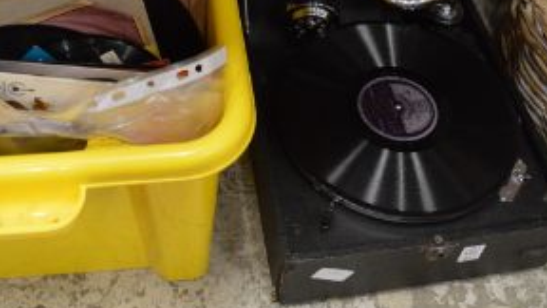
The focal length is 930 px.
Looking at the record on turntable at x=396, y=122, how wide is it? No need to be exact. Reply in plain English.
10 inches wide.
Please report the distance between the lens and the vinyl record at x=19, y=50. No need to be exact. Reply in plain English.
Looks like 33 inches.
Estimate the distance between the camera and the record on turntable at x=396, y=122. No need to be exact. Reply in plain English.
Roughly 39 inches from the viewpoint.
From the camera, how far is the chrome tonearm? No need to be exact. Reply in plain English.
Close to 40 inches.
